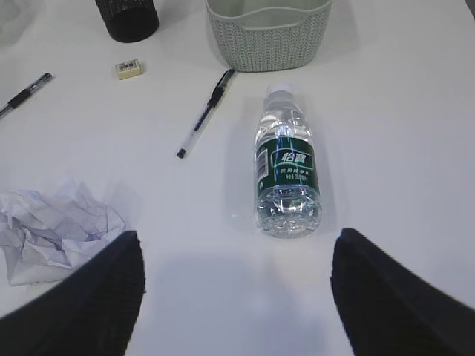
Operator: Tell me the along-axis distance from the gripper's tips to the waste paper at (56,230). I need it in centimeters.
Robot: 17.7
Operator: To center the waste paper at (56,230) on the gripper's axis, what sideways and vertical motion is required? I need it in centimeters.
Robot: 15.6 left, 11.5 down
